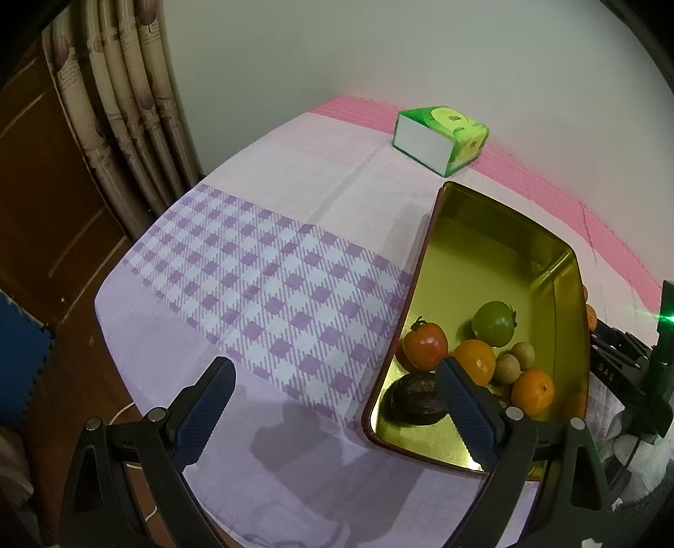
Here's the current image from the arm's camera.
Q: Is the point at (473, 490) more remote from the camera than the point at (537, 196)?
a: No
b: Yes
A: a
Q: What depth does the camera see the point at (407, 500) at?
a: 6.9 cm
b: 12.8 cm
A: b
Q: Which one is farther, camera-wise: the point at (381, 325) or the point at (347, 205)?
a: the point at (347, 205)
b: the point at (381, 325)
A: a
Q: Give me the range from the camera to the point at (350, 361).
a: 48.9 cm
b: 18.0 cm
c: 29.7 cm
A: b
